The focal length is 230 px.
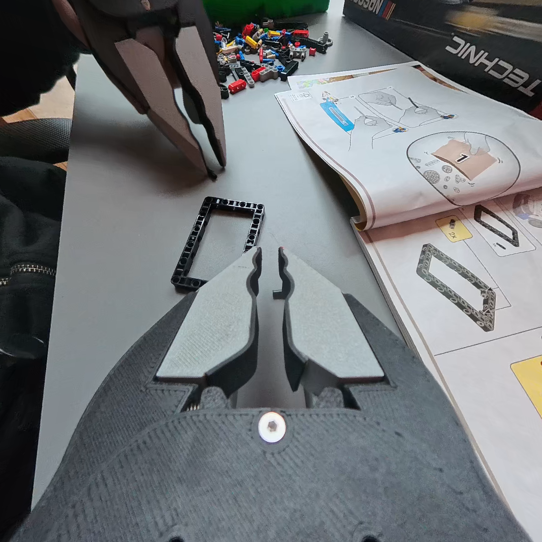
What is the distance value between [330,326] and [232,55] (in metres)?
0.412

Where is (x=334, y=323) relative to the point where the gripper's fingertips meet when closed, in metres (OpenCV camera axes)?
(0.023, 0.033, -0.071)

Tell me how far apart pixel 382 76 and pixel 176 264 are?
1.159 feet

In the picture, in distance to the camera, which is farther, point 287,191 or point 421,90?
point 421,90

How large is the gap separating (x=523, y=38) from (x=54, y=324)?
0.493 meters

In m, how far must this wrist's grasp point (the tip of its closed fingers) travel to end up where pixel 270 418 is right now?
0.112

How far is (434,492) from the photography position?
41mm

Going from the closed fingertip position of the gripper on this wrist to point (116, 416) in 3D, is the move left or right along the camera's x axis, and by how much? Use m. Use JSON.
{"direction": "left", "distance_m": 0.037}

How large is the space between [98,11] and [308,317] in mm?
239

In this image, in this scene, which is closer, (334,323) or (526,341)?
(334,323)

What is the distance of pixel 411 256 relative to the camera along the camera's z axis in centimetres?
18.0

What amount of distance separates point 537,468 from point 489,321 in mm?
79

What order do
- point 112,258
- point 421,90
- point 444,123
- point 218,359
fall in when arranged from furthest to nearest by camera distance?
1. point 421,90
2. point 444,123
3. point 112,258
4. point 218,359

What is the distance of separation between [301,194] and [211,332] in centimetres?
17.5

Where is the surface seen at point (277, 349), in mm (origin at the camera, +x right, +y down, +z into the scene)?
(5, 54, 156)

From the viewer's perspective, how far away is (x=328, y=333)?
0.078 meters

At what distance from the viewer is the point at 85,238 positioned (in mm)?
201

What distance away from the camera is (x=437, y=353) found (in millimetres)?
148

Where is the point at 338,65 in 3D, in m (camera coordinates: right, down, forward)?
(0.093, -0.283, 0.314)

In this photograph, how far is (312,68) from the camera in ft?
1.029

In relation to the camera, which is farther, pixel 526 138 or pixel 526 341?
pixel 526 138

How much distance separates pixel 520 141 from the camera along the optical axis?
192 millimetres

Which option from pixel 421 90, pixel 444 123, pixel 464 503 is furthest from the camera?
pixel 421 90

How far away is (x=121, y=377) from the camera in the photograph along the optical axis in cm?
6.3

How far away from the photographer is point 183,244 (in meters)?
0.196

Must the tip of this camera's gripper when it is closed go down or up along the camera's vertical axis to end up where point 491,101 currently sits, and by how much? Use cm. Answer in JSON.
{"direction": "up", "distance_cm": 15.9}

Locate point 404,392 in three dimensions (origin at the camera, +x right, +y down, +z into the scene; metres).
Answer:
(0.036, 0.032, 0.060)
